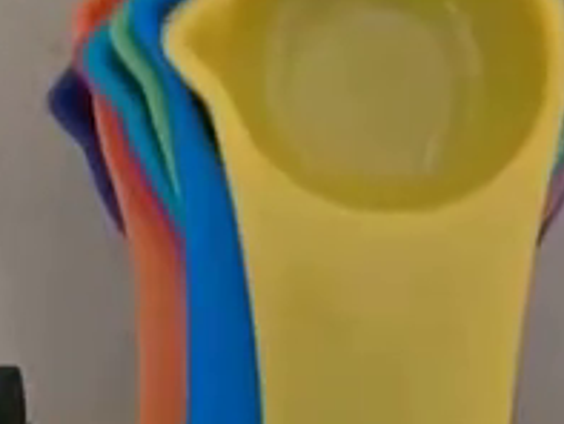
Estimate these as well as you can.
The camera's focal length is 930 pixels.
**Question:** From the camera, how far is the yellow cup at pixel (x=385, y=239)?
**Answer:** It's roughly 5.1 in from the lens.

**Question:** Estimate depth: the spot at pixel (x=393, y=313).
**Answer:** Approximately 5.1 in.

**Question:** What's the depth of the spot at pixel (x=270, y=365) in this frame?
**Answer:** 5.0 in, roughly.

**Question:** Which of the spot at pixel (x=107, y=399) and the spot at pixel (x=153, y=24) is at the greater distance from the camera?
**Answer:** The spot at pixel (x=107, y=399).

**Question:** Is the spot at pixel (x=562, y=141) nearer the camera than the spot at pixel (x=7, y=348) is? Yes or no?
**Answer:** yes

